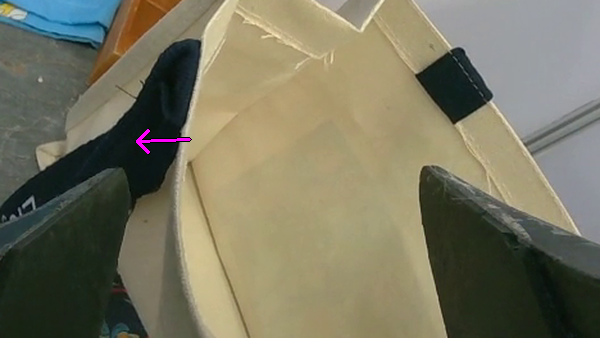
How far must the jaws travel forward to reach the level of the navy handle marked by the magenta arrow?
2.9 cm along the approach axis.
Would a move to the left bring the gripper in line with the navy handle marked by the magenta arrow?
Yes.
